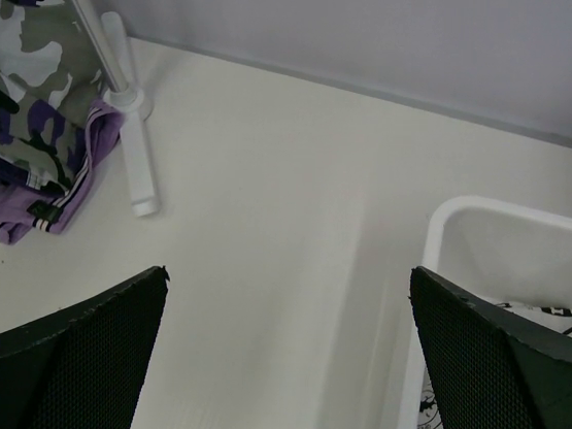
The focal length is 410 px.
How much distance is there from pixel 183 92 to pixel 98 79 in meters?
0.115

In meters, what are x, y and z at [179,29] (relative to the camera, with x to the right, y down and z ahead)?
(-0.167, -0.292, 0.639)

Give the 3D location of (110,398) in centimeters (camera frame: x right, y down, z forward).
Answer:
(-4.6, 4.8, 10.5)

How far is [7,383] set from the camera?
0.068 metres

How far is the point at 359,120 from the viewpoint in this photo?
58.0 centimetres

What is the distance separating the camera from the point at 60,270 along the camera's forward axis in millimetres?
460

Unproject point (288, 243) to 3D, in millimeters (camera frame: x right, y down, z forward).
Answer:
(3, 35, 483)

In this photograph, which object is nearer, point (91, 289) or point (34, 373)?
point (34, 373)

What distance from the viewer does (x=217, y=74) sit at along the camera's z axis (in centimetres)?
61.6

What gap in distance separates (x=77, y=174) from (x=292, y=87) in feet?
1.048

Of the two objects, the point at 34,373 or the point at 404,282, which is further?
the point at 404,282

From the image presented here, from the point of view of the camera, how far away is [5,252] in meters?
0.468

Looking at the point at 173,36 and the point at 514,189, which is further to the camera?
the point at 173,36

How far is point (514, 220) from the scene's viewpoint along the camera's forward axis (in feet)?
1.049

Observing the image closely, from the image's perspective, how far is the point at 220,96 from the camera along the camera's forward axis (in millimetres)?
595

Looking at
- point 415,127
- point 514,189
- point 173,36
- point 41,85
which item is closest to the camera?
point 41,85

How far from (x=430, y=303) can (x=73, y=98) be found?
54.1 cm

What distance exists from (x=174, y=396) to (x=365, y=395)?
19.1 cm

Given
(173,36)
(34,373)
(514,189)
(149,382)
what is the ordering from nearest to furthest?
(34,373), (149,382), (514,189), (173,36)

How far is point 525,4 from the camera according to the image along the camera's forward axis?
45.7 cm

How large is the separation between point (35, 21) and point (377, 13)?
0.415 meters

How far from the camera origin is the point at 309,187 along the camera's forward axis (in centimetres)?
52.2

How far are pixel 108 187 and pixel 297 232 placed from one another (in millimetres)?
246
